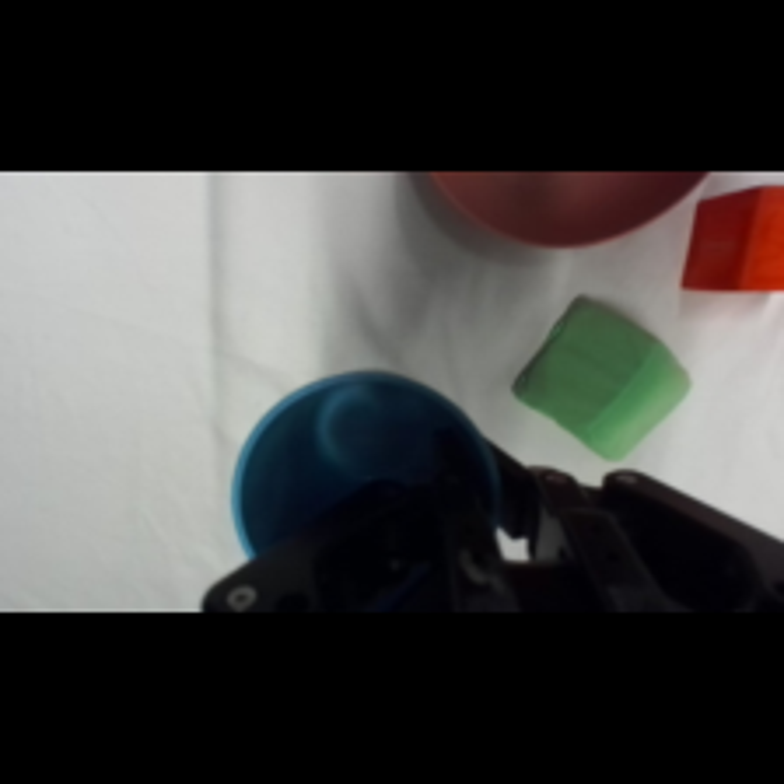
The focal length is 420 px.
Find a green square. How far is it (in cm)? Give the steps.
Pixel: (607, 383)
Edge pixels: (547, 339), (660, 422)
Size in the image = sqrt((660 - 547)^2 + (422 - 339)^2) = 140 px
Physical size ≈ 9.5 cm
Distance from the camera = focal length * physical size / size in the image = 420 * 9.5 / 140 = 28.5 cm
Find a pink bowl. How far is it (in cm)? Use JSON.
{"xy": [537, 208], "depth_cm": 27.4}
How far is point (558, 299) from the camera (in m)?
0.303
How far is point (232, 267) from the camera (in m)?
0.305
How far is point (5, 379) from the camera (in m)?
0.335
